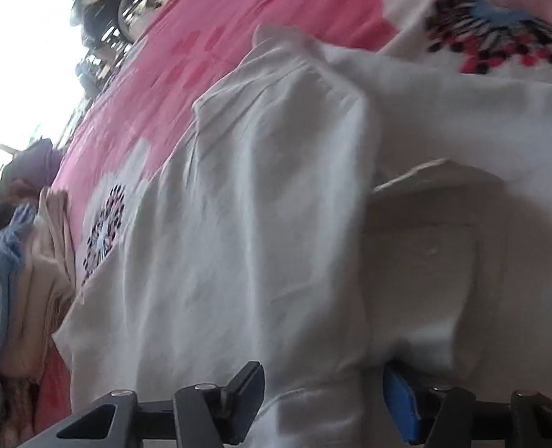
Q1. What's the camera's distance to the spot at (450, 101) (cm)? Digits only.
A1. 17.5

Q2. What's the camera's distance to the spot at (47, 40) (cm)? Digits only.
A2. 216.4

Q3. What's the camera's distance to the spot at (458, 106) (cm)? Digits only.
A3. 17.1

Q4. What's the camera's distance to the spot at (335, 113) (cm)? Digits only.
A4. 17.1

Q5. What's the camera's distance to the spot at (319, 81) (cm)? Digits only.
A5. 18.3

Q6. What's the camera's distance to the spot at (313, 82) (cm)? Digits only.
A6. 18.5

